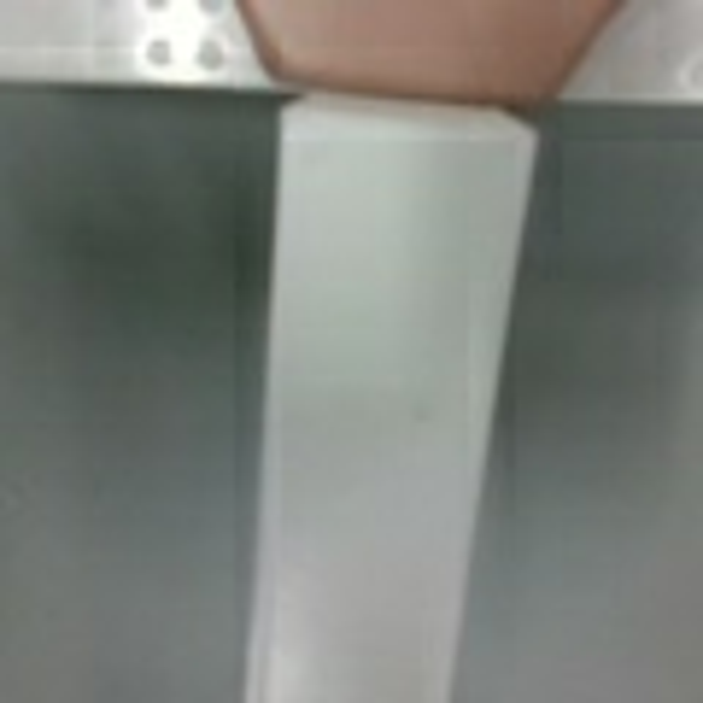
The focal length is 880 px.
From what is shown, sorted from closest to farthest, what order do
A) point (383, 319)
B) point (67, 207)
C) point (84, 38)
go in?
point (383, 319) < point (84, 38) < point (67, 207)

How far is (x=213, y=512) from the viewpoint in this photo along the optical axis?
16.2 centimetres

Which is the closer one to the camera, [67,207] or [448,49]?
[448,49]

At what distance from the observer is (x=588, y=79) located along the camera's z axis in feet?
0.34

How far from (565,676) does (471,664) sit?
0.71 inches

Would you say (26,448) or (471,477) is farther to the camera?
(26,448)

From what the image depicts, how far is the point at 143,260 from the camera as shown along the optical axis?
14.8 centimetres

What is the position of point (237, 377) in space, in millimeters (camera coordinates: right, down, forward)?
(-25, 0, 154)

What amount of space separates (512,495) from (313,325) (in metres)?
0.10

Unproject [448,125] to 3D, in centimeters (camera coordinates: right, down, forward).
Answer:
(0.5, -1.9, 6.8)

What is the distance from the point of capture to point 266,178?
0.469 feet

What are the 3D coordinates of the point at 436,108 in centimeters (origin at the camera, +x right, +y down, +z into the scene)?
(0.5, -2.5, 8.2)

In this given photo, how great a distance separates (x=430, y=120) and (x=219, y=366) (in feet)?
0.29

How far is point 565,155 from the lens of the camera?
0.14 meters

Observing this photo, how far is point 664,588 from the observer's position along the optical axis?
0.16 metres

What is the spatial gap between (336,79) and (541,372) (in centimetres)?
7.7

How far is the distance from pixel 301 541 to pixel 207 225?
81 millimetres

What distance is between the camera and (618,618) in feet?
0.55

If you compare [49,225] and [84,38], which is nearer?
[84,38]

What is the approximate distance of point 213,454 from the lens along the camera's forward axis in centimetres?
15.8

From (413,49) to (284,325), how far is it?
0.108ft

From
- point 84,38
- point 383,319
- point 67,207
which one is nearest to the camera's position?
point 383,319

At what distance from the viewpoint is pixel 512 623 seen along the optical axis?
0.17 meters
